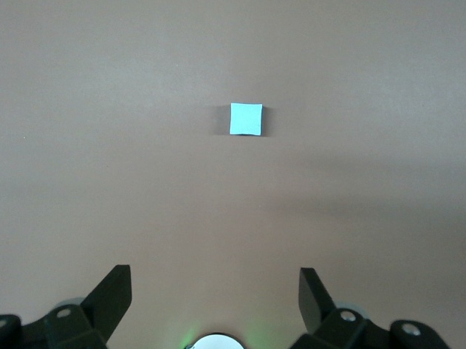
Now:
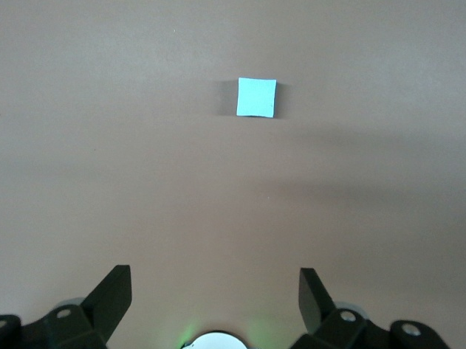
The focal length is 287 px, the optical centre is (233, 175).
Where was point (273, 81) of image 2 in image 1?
[260, 105]
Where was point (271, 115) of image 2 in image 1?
[259, 133]
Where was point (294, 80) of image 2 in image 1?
[278, 104]
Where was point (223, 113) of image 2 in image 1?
[218, 133]
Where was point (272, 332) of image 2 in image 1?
[268, 333]
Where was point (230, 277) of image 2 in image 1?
[228, 281]
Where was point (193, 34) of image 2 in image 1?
[192, 68]
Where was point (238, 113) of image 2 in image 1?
[231, 133]
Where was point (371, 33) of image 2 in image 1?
[340, 65]
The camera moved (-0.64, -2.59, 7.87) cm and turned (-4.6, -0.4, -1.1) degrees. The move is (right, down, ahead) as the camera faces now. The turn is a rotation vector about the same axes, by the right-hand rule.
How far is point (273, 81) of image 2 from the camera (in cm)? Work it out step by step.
In image 1: (260, 105)
Lens distortion: small
Without the rotation = (260, 105) rotated by (4.6, 0.4, 1.1) degrees = (264, 81)
Shift in x = 264 - 273 = -9 px, too small to triangulate
Estimated depth ~ 44.8 cm
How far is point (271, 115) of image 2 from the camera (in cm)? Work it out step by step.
In image 1: (259, 133)
Lens distortion: small
Without the rotation = (259, 133) rotated by (4.6, 0.4, 1.1) degrees = (262, 110)
Shift in x = 262 - 271 = -9 px, too small to triangulate
Estimated depth ~ 46.2 cm
